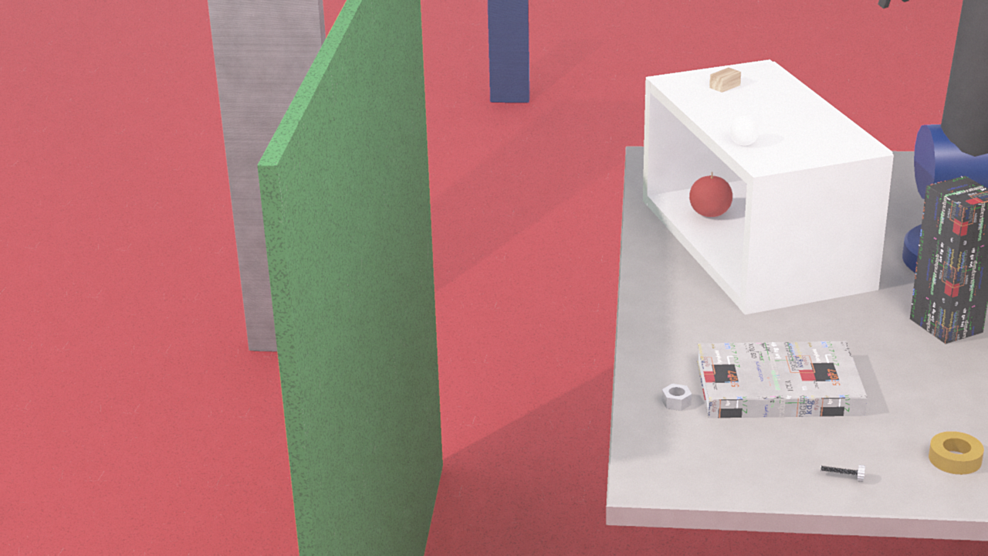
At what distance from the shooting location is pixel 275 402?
10.432 ft

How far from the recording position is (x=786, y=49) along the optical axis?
485.9 cm

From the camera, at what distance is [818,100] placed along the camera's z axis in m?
2.229

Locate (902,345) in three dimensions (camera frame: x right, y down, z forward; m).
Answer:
(0.536, 0.089, 2.030)

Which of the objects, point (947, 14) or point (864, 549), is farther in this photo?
point (947, 14)

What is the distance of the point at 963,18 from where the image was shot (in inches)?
78.91

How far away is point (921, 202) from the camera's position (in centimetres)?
239.2

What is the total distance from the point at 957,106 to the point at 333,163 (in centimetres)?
84.1

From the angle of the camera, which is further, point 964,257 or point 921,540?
point 921,540

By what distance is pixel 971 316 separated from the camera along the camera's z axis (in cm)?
202.8

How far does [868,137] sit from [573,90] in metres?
2.535

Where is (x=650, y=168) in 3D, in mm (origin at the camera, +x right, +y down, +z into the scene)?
(240, -167, 2375)

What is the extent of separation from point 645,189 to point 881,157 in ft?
1.454

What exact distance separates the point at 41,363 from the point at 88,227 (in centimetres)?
64.2

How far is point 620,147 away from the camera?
13.914ft

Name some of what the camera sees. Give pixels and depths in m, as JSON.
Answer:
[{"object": "nut", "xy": [676, 397], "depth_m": 1.906}]

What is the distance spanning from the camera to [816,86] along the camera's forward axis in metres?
4.588

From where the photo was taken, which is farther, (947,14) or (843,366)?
(947,14)
